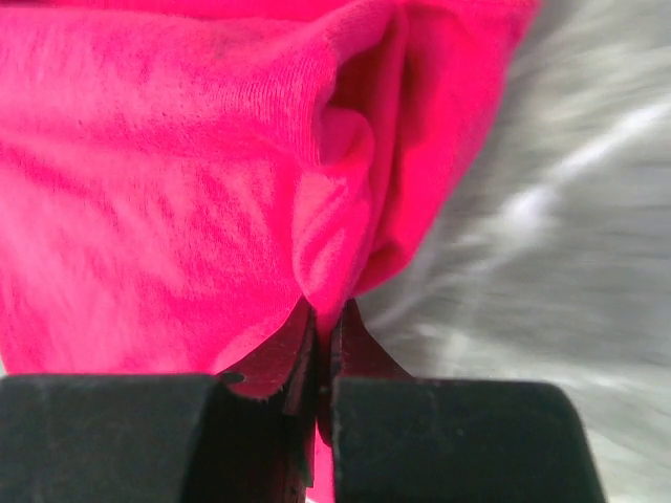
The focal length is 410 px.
From this vantage point, how far off is pixel [204, 209]?
Options: 3.3 in | 1.8 in | 1.0 in | 6.0 in
=> 6.0 in
Need to know if pixel [365, 342] is further from the camera than pixel [377, 231].
Options: Yes | No
=> No
Does pixel [499, 414] appear closer to the camera than pixel [452, 96] in this picture?
Options: No | Yes
=> Yes
How far is pixel [181, 111] from me, looking through this camera?
Options: 4.9 in | 8.2 in
=> 4.9 in
